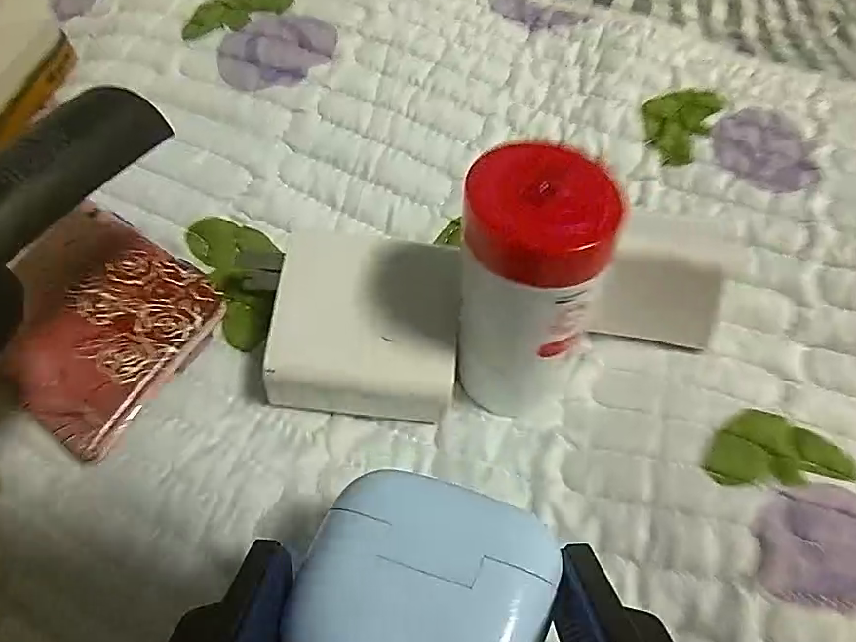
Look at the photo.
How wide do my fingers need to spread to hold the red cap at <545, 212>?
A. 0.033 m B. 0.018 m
A.
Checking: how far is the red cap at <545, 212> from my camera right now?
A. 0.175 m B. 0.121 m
B.
